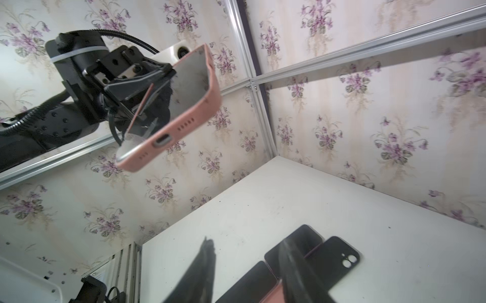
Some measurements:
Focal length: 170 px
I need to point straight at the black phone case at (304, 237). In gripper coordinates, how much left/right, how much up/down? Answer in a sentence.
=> It's 15.9 centimeters to the right and 31.3 centimeters down in the gripper's frame.
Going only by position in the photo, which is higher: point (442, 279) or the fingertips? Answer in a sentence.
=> The fingertips are higher in the photo.
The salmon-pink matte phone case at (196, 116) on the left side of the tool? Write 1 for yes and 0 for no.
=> 1
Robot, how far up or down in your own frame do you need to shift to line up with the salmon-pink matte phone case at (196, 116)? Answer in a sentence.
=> I'd say 6.3 centimeters up.
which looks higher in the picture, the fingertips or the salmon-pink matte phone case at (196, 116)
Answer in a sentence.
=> In the picture, the salmon-pink matte phone case at (196, 116) appears higher than the fingertips.
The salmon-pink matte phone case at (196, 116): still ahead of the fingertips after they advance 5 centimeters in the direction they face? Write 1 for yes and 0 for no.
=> 0
